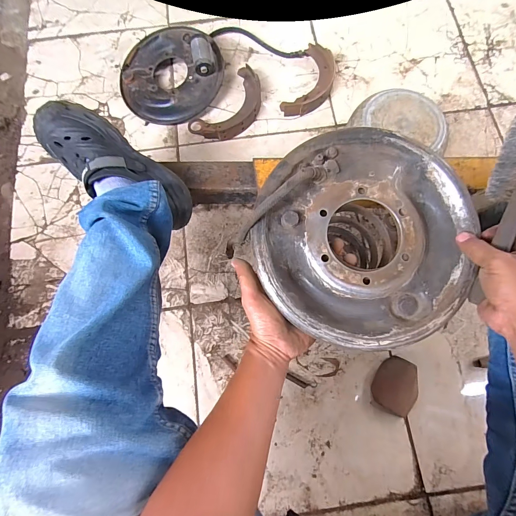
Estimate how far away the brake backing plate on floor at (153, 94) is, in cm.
77.6
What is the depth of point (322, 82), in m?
0.777
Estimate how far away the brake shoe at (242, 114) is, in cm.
77.8
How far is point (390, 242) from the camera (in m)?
0.332
